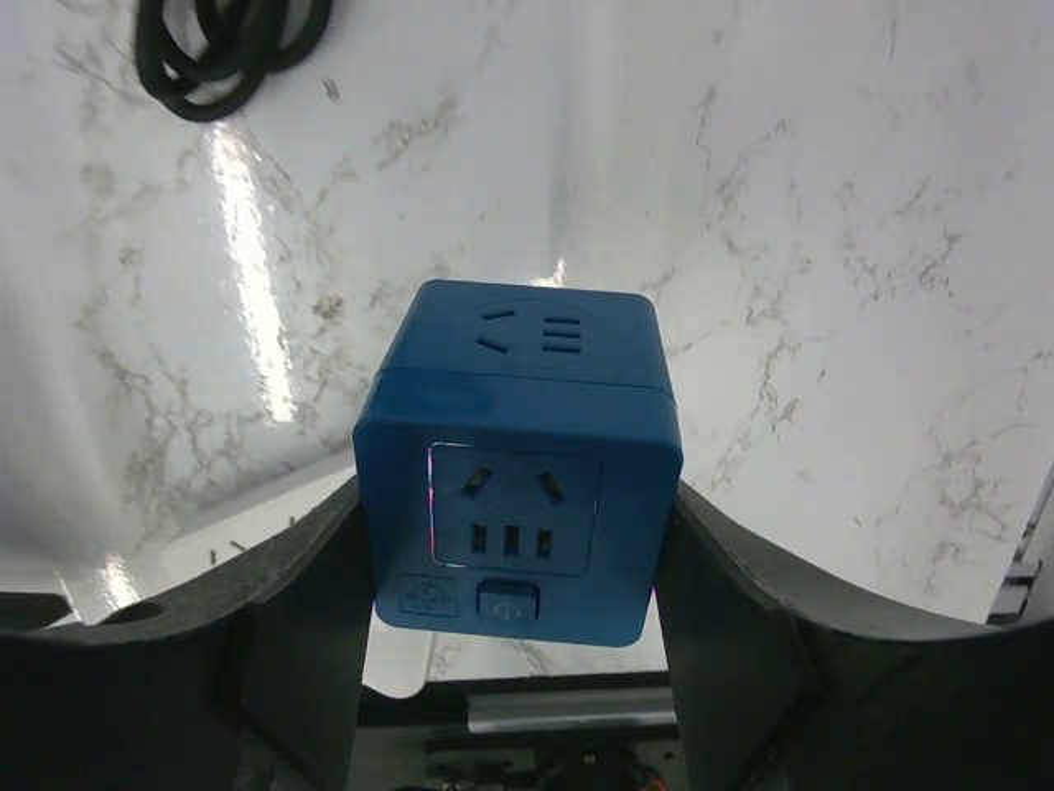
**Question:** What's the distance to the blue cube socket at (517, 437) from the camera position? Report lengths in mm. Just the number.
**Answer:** 111

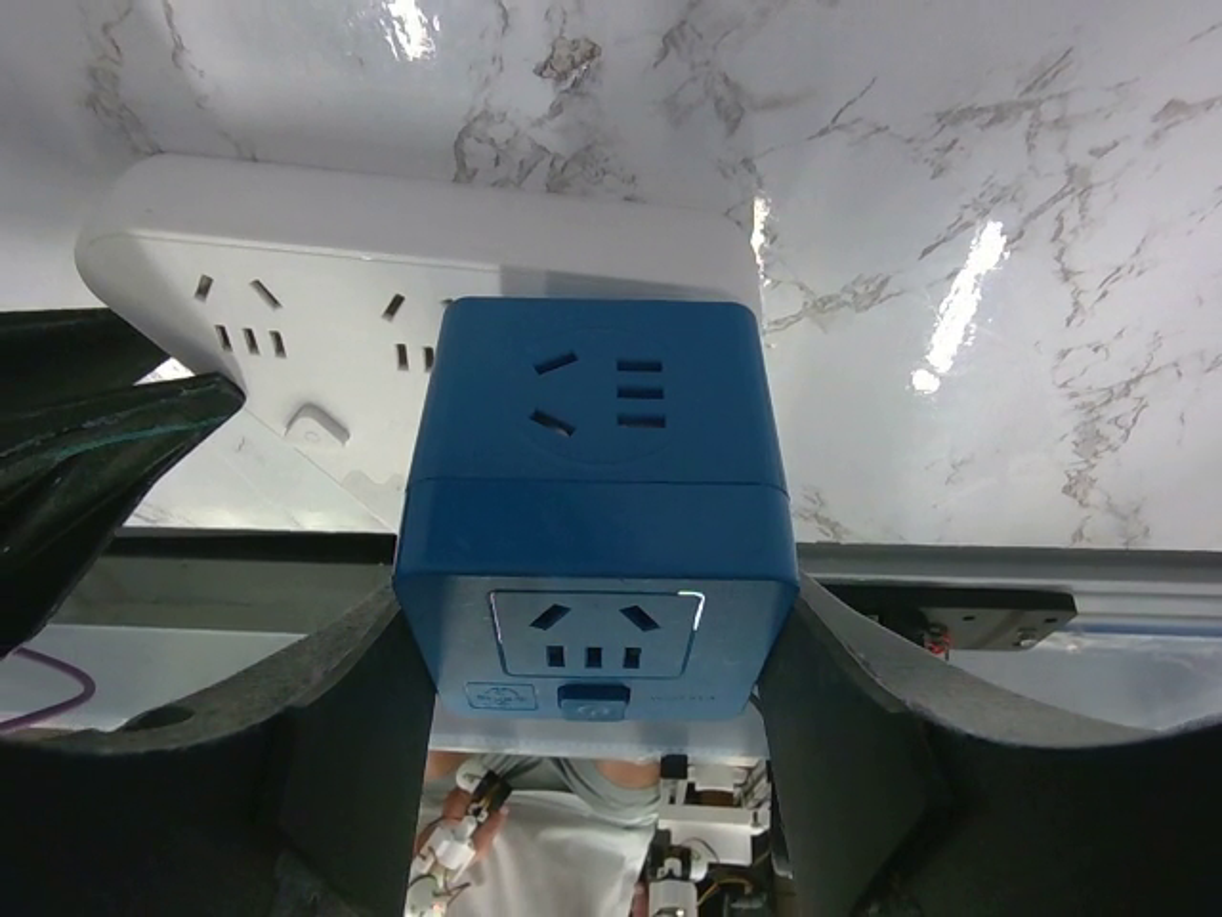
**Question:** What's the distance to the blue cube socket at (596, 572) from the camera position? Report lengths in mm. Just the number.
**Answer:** 104

